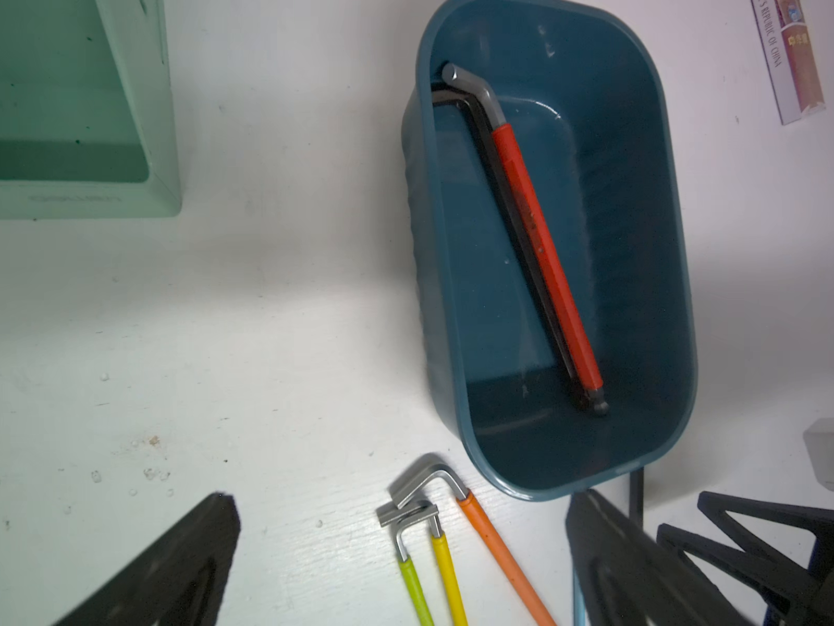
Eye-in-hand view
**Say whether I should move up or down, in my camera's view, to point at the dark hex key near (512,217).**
Shift up.

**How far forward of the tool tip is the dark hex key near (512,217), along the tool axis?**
The dark hex key near (512,217) is 18.3 centimetres ahead.

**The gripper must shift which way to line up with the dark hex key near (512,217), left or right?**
Right.

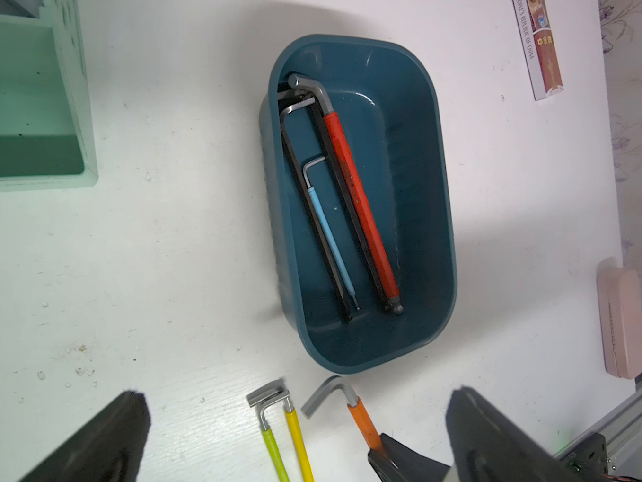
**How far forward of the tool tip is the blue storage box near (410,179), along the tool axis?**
The blue storage box near (410,179) is 25.1 centimetres ahead.

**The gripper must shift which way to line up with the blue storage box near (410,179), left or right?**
Right.

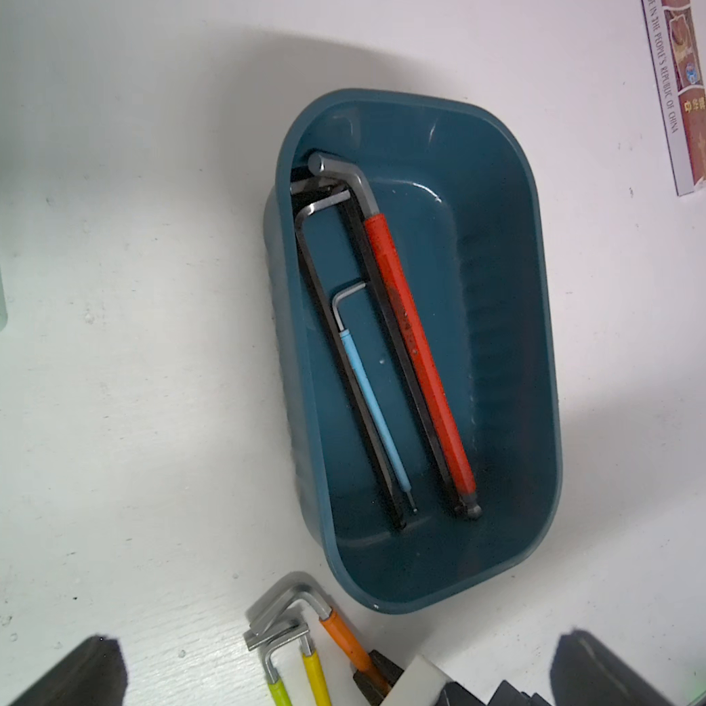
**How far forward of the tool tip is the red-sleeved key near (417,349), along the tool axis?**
The red-sleeved key near (417,349) is 21.4 centimetres ahead.

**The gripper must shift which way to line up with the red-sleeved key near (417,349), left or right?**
Right.

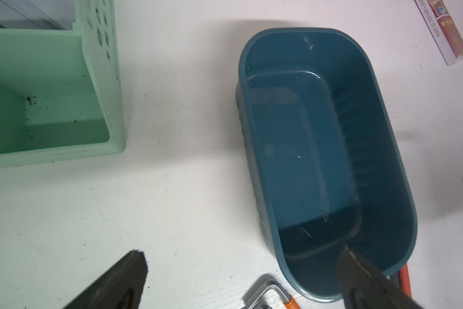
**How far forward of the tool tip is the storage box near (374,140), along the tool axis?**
The storage box near (374,140) is 16.2 centimetres ahead.

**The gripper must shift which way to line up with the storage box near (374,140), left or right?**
Right.

